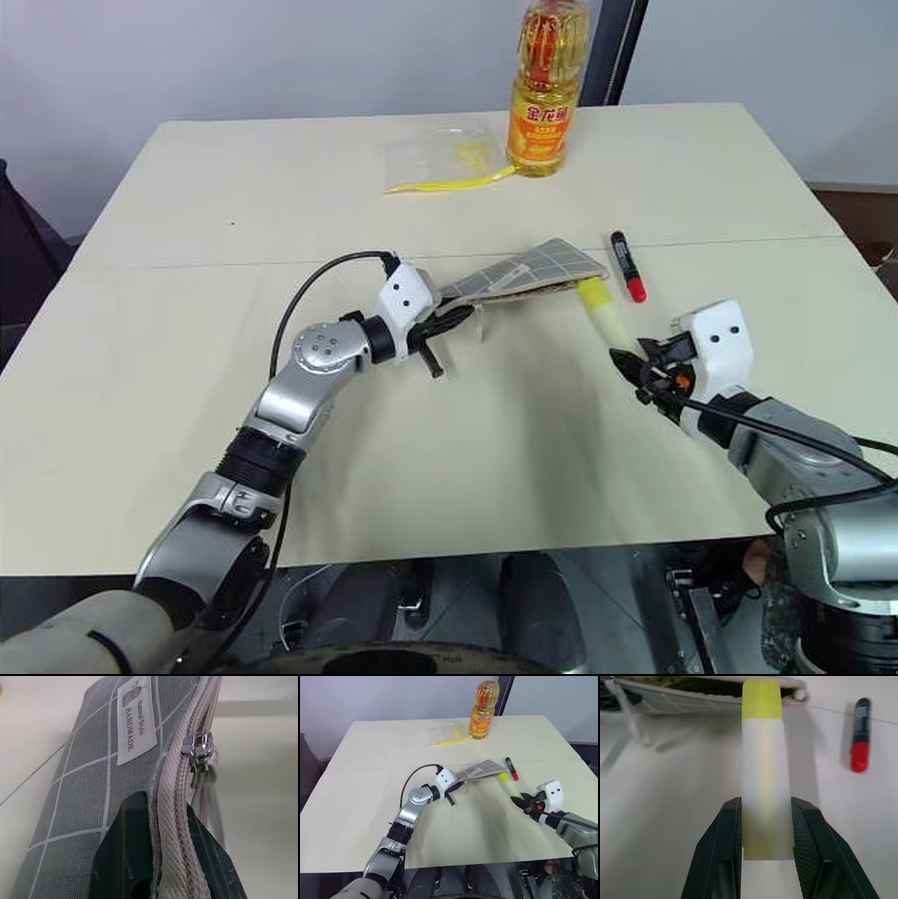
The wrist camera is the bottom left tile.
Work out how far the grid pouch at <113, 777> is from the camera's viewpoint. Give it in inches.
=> 4.9
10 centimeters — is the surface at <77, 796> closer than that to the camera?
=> No
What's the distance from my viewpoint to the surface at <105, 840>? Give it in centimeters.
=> 7.2
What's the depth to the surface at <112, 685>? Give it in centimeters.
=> 17.5
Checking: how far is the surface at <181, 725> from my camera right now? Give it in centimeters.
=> 9.6
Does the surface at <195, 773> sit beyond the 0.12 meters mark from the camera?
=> No
